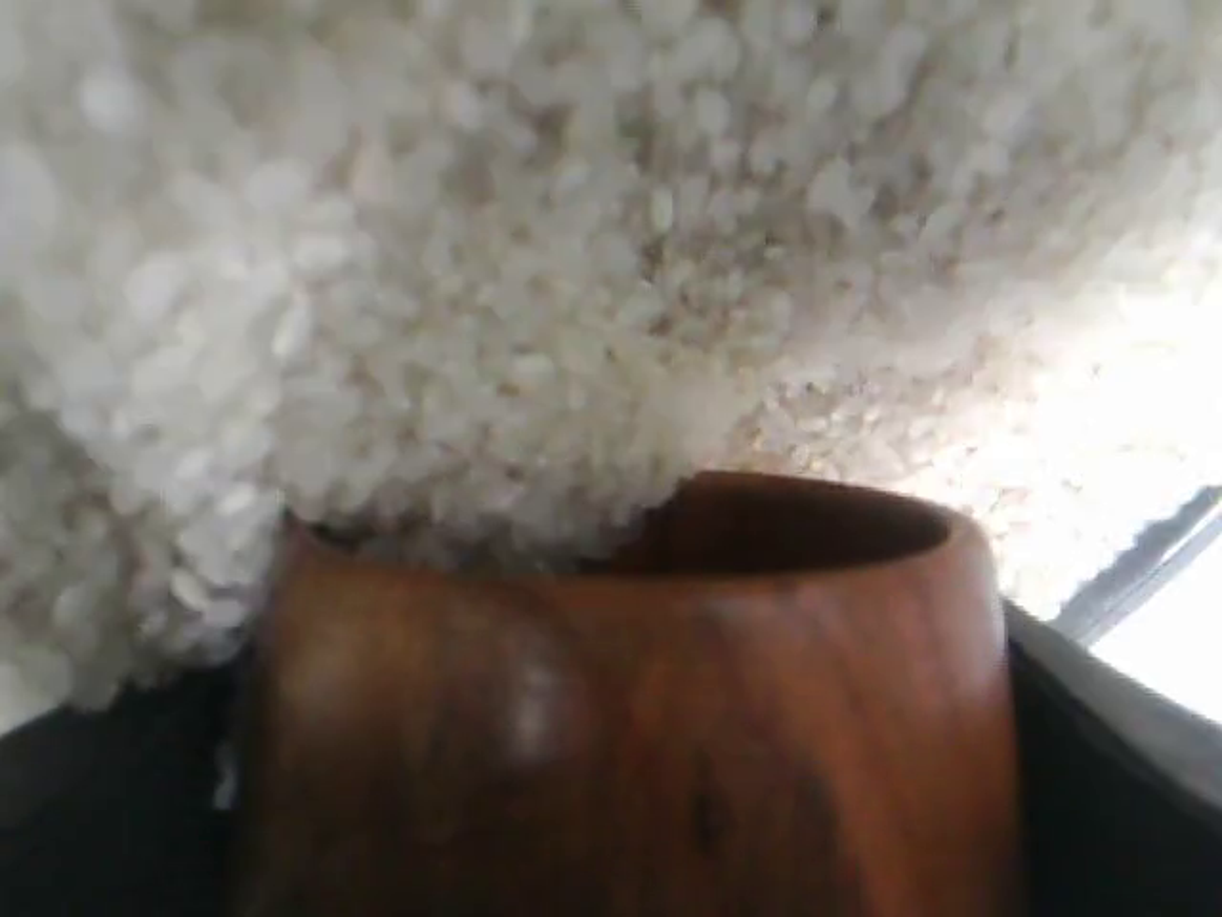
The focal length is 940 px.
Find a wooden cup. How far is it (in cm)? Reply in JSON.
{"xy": [631, 671], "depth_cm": 6.7}
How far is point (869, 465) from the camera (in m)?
0.125
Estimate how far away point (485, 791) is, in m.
0.067
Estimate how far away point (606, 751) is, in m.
0.067
